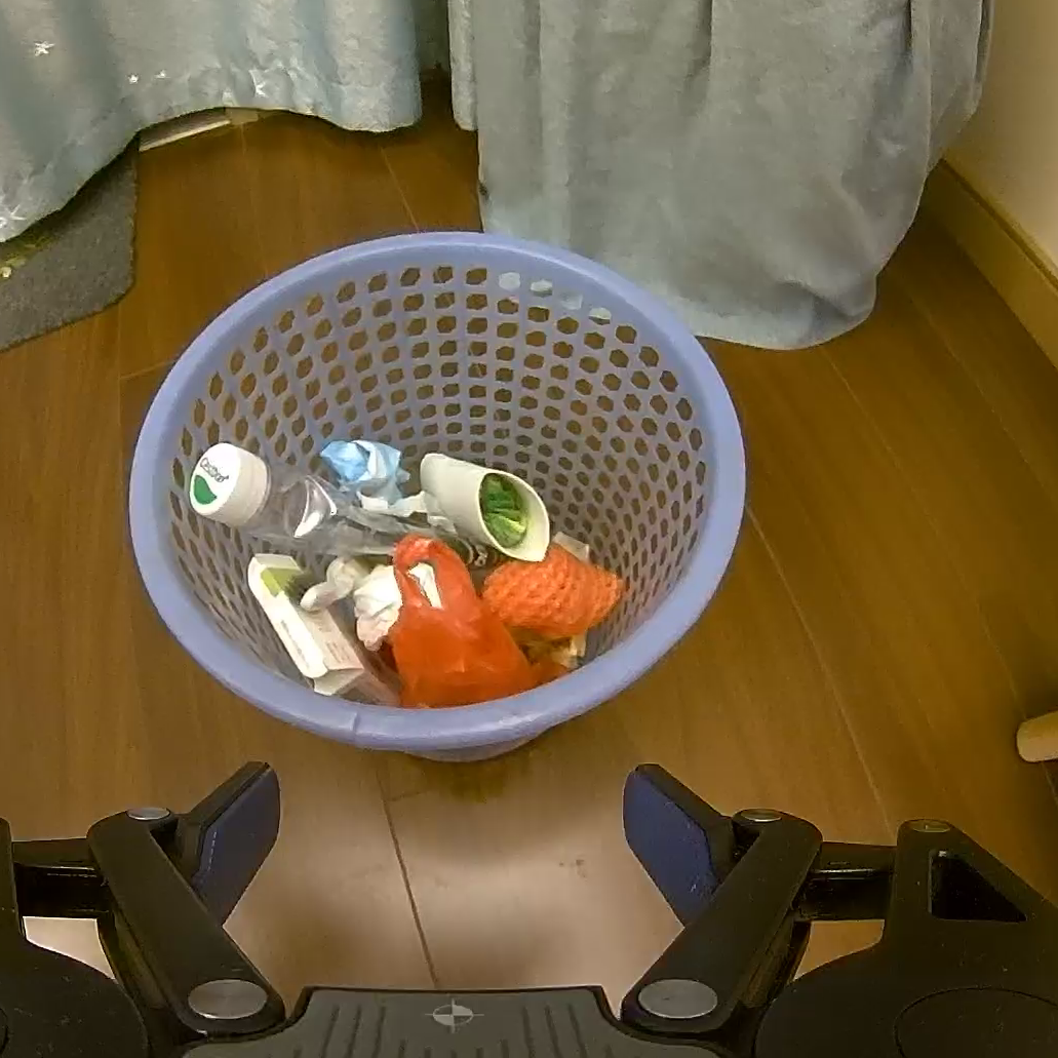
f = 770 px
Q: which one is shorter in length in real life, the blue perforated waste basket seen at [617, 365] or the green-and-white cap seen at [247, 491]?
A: The green-and-white cap.
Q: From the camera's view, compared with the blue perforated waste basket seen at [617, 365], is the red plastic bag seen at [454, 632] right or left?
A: Left.
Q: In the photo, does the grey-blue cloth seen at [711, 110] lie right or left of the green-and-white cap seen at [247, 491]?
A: Right.
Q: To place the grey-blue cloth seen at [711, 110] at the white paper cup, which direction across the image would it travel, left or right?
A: Left.
